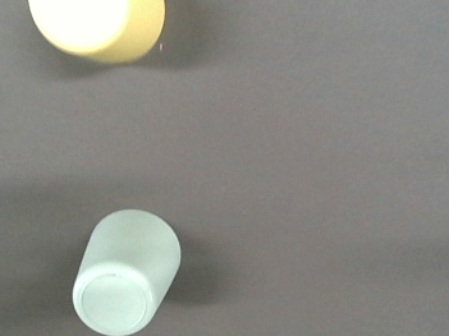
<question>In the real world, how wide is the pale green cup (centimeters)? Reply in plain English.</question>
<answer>About 6.4cm, judging by the image.</answer>
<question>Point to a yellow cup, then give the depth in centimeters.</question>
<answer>(92, 4), 27.1cm</answer>
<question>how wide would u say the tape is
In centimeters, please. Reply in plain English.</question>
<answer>I can't see the tape here.</answer>
